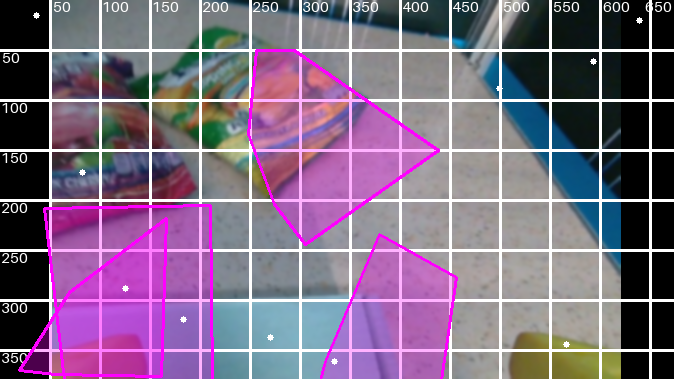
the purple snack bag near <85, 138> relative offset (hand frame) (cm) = left by 12.9, up by 2.3, forward by 12.7
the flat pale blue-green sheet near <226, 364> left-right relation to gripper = left
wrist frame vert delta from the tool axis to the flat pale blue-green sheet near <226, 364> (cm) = down by 3.7
